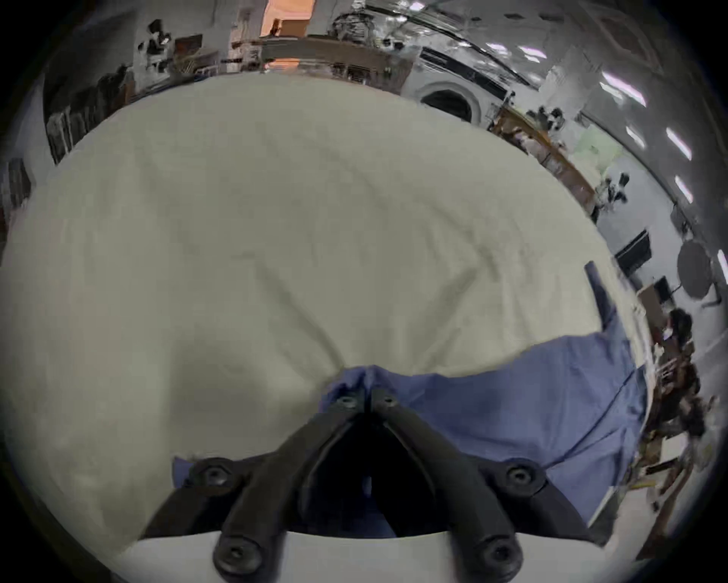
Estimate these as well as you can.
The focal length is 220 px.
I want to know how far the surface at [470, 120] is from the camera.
approximately 0.954 m
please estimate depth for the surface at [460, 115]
approximately 0.944 m
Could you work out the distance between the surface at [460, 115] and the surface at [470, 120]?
approximately 0.069 m
